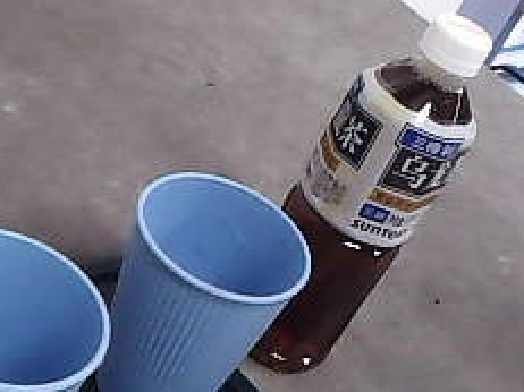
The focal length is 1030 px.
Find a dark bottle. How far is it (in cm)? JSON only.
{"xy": [402, 128], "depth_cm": 47.0}
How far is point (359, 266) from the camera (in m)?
0.527
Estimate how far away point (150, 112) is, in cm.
73.6
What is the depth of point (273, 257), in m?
0.482
